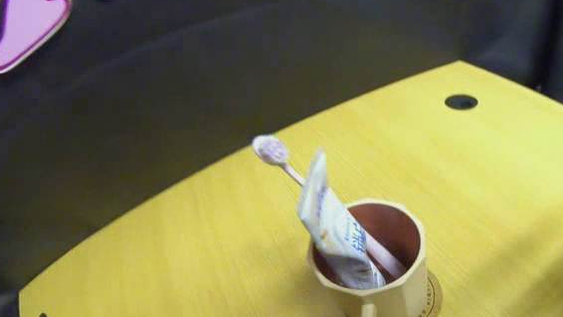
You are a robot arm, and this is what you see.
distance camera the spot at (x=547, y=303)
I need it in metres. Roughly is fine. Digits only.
0.18

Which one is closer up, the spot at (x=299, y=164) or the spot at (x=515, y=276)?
spot at (x=515, y=276)

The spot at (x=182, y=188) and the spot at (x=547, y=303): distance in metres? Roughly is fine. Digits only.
0.49

